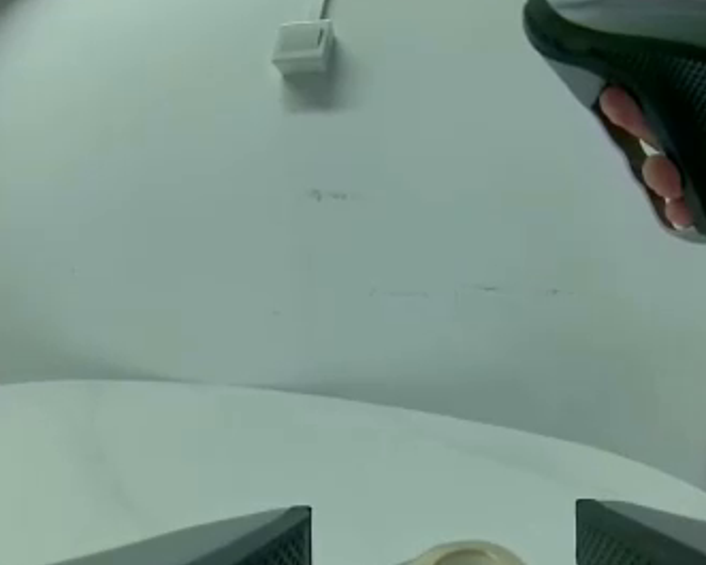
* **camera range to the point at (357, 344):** 51.6 centimetres.
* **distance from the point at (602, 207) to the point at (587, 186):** 4.5 centimetres.
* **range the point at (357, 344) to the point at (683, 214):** 46.6 centimetres.
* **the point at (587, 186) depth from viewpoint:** 45.1 centimetres.
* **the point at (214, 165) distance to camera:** 58.8 centimetres.
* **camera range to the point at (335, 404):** 46.0 centimetres.
